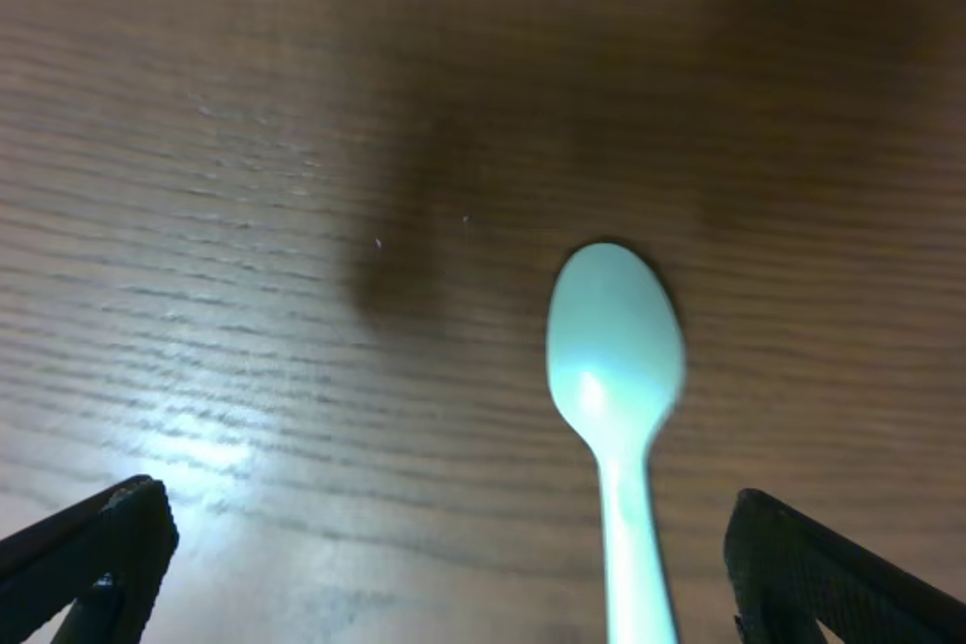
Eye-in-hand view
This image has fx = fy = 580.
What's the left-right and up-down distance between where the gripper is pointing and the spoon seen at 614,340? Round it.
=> Right by 4 cm, up by 1 cm
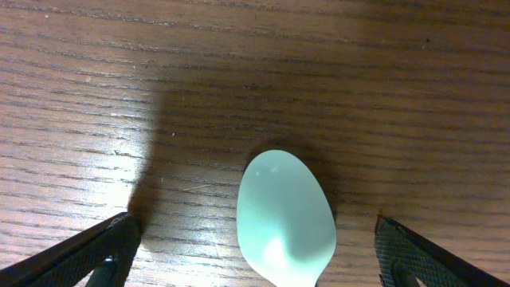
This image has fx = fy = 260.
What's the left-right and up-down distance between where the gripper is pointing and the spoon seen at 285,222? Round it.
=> Right by 1 cm, up by 1 cm
